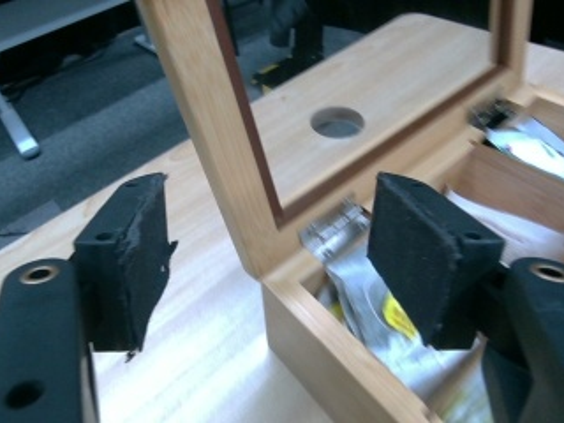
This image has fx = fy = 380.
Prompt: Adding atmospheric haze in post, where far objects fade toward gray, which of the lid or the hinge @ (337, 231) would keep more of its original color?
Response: the hinge

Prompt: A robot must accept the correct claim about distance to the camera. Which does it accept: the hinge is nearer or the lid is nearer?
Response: the hinge is nearer

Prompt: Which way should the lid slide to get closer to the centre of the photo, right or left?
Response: left

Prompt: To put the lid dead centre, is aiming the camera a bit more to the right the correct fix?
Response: yes

